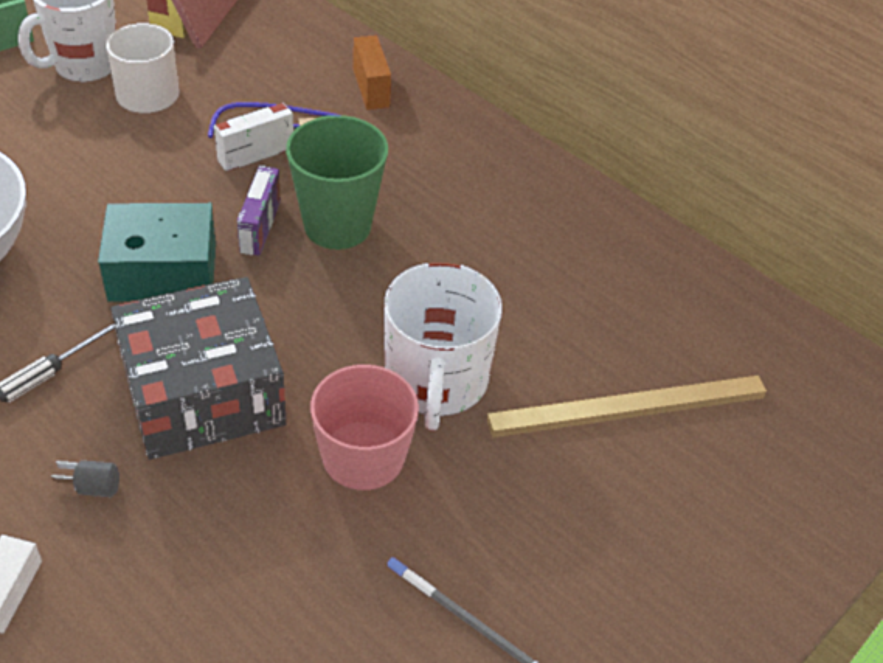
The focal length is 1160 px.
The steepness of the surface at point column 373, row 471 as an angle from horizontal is 82°.
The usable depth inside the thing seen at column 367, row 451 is 0.060 m.
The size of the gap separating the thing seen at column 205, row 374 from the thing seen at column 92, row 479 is 0.026 m.
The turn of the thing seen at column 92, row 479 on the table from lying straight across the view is 3°.
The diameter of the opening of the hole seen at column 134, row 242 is 0.018 m.
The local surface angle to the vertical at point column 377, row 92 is 0°.
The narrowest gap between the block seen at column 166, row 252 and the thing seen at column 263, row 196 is 0.022 m.
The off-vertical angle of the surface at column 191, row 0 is 23°.
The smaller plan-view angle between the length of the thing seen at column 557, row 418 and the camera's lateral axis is 13°.
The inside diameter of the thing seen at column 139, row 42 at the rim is 0.062 m.
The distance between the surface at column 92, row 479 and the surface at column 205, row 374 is 0.114 m.
